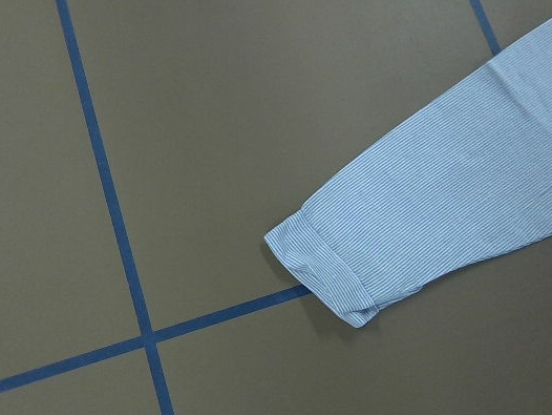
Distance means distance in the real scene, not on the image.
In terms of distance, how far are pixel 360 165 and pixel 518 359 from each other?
0.726ft

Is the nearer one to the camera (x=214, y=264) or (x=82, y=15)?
(x=214, y=264)

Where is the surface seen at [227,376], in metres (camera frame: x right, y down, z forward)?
(-0.041, 0.144, 0.413)

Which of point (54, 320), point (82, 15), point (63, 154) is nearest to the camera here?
point (54, 320)

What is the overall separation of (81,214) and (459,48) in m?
0.397

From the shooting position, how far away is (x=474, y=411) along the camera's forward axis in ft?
1.387

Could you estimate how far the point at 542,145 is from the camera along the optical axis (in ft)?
1.566

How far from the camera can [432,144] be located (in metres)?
0.468

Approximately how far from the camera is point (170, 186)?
1.450 ft

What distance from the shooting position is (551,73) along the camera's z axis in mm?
493

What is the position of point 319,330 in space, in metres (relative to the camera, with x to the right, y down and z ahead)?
(0.038, 0.107, 0.426)

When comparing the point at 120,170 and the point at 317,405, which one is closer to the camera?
the point at 317,405

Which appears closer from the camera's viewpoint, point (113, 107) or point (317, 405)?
point (317, 405)

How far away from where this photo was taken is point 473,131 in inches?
18.68

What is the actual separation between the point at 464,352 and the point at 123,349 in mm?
296

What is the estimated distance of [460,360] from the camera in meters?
0.430

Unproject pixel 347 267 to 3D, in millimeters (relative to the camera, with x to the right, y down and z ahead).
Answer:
(62, 52, 424)

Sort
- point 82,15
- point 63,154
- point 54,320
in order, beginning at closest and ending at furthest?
point 54,320 → point 63,154 → point 82,15

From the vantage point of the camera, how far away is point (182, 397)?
1.335 feet

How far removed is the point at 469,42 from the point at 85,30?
0.378 metres

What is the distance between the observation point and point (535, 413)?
42.6cm

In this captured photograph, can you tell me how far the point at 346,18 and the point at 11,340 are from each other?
16.88 inches

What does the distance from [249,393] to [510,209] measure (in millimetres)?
291
